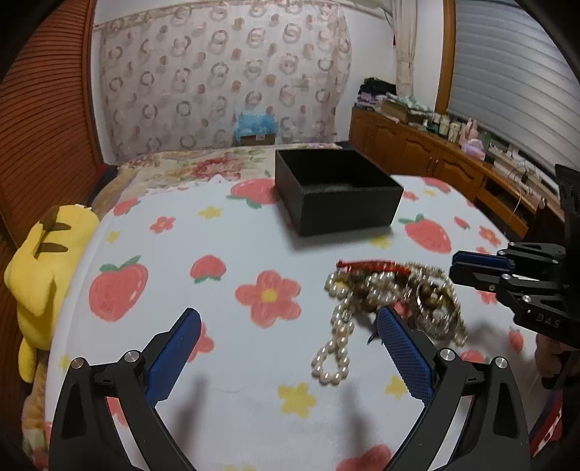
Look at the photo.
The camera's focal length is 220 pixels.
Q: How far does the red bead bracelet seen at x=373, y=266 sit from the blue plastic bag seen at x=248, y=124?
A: The blue plastic bag seen at x=248, y=124 and the red bead bracelet seen at x=373, y=266 sit about 198.3 cm from each other.
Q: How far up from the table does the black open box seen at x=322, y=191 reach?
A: In this pose, the height of the black open box seen at x=322, y=191 is 5.7 cm.
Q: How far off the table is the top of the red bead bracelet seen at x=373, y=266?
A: Measured up from the table, the highest point of the red bead bracelet seen at x=373, y=266 is at 2.2 cm.
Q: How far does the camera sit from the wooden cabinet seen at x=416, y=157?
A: The camera is separated from the wooden cabinet seen at x=416, y=157 by 133.7 cm.
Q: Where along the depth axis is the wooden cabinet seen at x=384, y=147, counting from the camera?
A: The camera's distance to the wooden cabinet seen at x=384, y=147 comes out to 166.8 cm.
